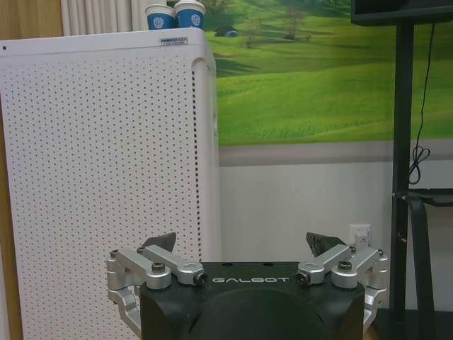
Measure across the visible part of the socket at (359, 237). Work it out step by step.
Real size: about 7.9 cm
Edge pixels: (350, 237), (370, 237)
Size in the image = 370 - 350 = 20 px
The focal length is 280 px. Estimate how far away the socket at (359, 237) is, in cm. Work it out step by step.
Distance from the camera = focal length * real size / size in the image = 280 * 7.9 / 20 = 110.6 cm
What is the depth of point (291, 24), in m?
1.094
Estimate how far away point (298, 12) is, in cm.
108.8
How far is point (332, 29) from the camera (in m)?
1.082
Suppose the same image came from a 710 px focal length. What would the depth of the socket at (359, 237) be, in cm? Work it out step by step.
Distance from the camera = focal length * real size / size in the image = 710 * 7.9 / 20 = 280.4 cm
